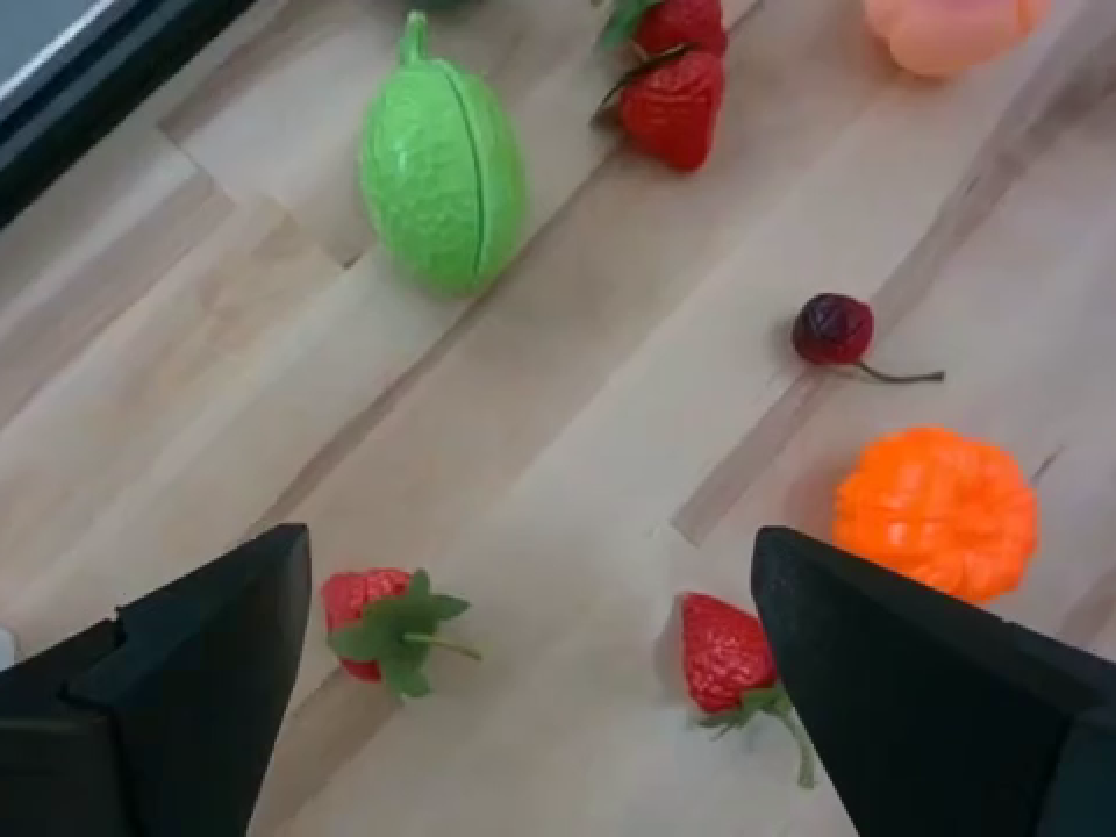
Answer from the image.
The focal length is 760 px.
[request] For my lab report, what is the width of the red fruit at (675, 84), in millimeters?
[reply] Maybe 31 mm.
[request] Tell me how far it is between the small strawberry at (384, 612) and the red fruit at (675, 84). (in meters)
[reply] Approximately 0.179 m.
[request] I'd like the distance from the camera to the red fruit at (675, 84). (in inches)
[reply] Maybe 9.1 in.
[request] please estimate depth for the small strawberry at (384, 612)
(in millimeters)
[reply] 202 mm, roughly.
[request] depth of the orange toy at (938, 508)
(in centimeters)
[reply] Maybe 20.0 cm.
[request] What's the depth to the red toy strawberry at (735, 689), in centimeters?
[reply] The red toy strawberry at (735, 689) sits about 20.1 cm away.
